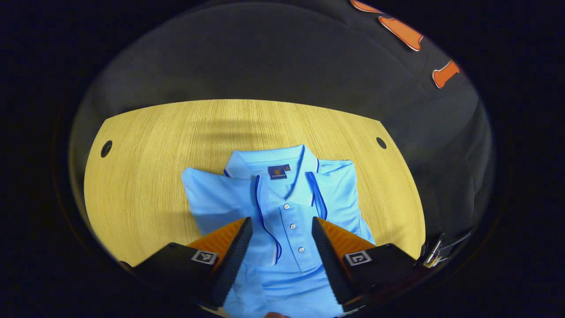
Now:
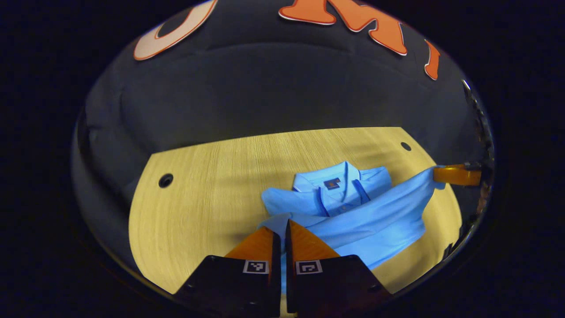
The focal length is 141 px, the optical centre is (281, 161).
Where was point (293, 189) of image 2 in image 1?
[224, 172]
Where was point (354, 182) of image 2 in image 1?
[307, 174]
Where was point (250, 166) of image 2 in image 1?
[183, 135]
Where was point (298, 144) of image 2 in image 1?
[250, 114]
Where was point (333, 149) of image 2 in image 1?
[292, 127]
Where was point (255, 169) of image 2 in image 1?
[187, 139]
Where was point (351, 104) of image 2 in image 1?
[328, 77]
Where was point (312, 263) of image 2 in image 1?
on the gripper
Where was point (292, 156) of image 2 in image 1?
[237, 127]
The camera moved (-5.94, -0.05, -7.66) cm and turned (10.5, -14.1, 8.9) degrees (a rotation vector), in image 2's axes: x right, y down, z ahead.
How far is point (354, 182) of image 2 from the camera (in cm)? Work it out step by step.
Match in image 1: (307, 174)
Lens distortion: too large to triangulate
Estimated depth ≈ 30.5 cm
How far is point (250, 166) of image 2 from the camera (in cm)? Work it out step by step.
Match in image 1: (183, 135)
Lens distortion: too large to triangulate
Estimated depth ≈ 36.1 cm
